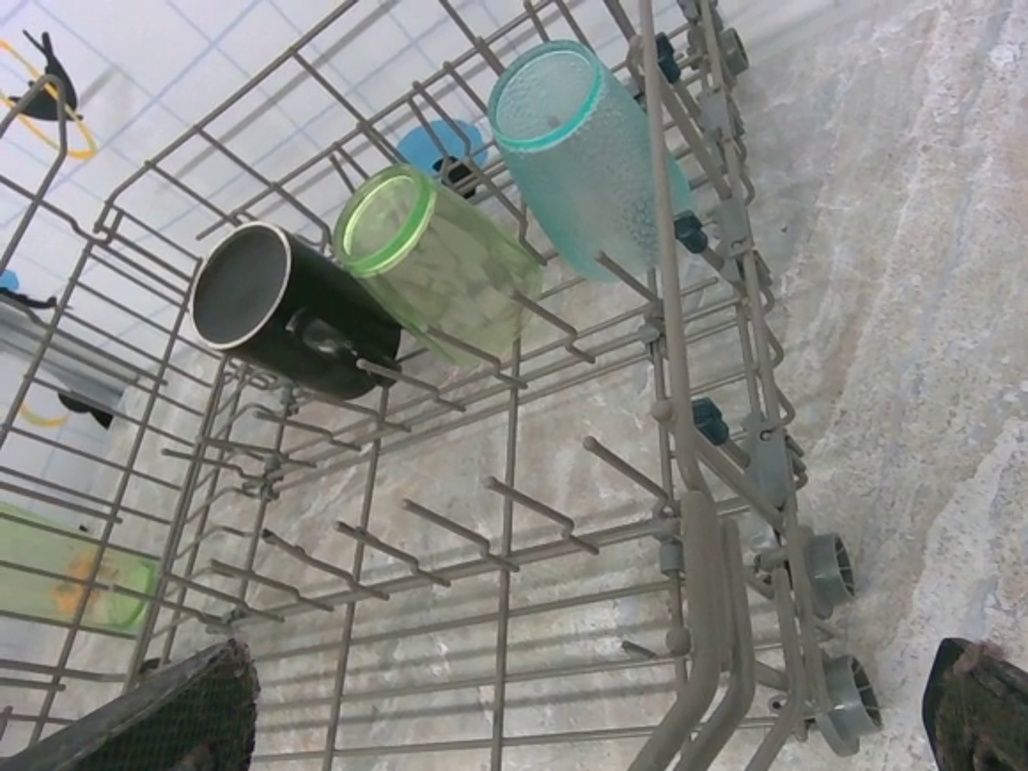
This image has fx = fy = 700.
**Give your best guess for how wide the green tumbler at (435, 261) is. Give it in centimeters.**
7.6cm

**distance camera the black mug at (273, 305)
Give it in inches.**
15.0in

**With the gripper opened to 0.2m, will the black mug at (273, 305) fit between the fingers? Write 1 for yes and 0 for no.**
1

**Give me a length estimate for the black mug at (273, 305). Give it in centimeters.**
12.5cm

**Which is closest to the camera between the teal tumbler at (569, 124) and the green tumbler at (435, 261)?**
the teal tumbler

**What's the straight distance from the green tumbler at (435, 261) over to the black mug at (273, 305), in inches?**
3.9in

